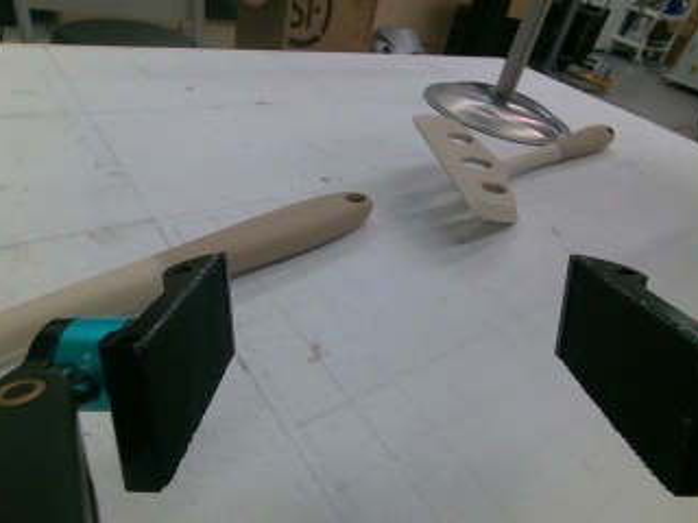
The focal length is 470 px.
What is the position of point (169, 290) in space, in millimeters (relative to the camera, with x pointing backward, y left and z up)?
(-84, 32, -5)

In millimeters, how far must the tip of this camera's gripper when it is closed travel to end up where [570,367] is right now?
42

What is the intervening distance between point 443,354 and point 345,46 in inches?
76.57

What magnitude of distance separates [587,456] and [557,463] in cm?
1.3

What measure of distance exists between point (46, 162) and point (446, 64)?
1.703 feet

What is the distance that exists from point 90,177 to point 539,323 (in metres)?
0.233

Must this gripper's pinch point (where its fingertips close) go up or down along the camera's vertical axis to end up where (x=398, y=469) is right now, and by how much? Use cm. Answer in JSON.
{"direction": "down", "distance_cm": 5.8}

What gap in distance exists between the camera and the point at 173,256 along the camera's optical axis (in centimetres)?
17.8

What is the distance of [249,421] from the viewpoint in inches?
5.87

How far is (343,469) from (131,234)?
14.0 centimetres

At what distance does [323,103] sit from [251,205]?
0.183 metres

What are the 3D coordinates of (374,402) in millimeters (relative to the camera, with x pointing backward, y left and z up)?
(-165, -9, -49)

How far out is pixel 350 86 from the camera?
45.5 cm

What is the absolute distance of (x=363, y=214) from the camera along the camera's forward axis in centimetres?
24.5

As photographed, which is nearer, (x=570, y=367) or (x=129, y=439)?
(x=129, y=439)

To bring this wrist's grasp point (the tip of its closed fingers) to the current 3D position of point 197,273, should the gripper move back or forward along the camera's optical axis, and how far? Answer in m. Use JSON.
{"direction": "back", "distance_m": 0.022}

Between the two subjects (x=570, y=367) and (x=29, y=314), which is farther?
(x=29, y=314)

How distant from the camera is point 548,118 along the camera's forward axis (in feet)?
1.561

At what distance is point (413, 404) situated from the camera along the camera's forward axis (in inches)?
6.62

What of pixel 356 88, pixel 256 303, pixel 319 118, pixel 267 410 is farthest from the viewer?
pixel 356 88

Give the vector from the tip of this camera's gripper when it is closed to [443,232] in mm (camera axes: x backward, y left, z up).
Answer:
(-157, -43, 23)

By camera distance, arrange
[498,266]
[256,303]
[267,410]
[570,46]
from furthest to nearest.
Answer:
[570,46] > [498,266] > [256,303] > [267,410]

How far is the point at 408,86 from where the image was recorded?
19.64 inches

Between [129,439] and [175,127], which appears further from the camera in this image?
[175,127]

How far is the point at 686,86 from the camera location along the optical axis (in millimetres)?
4040

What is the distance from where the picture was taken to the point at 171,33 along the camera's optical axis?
3.907 feet

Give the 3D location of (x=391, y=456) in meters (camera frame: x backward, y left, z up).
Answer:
(-0.150, -0.014, -0.062)
